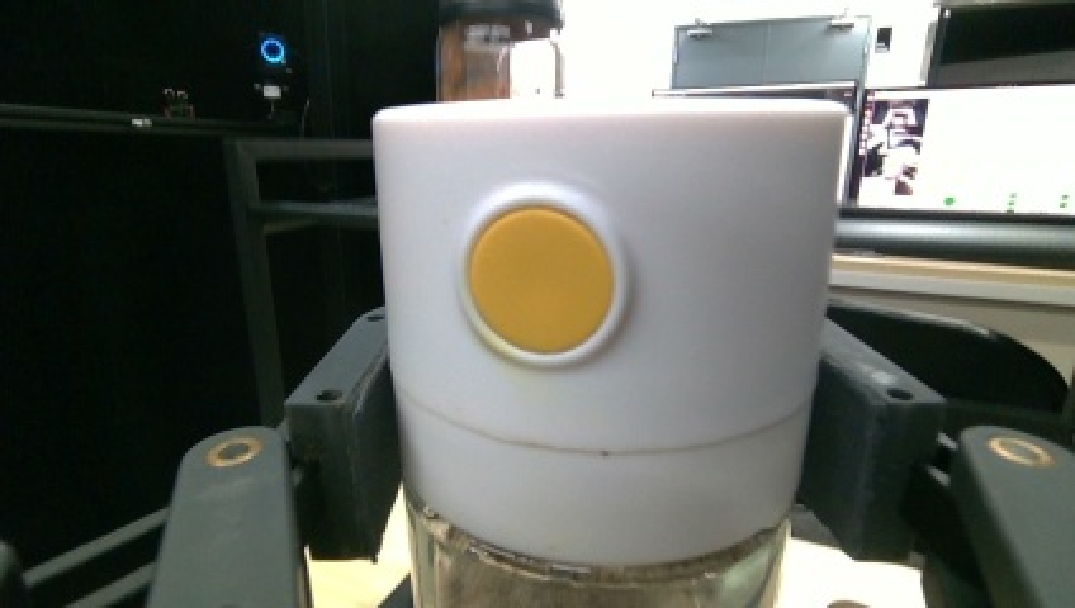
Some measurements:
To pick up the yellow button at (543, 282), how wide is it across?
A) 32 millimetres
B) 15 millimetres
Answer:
B
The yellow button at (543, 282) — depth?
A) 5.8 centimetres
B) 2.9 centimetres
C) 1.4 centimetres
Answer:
A
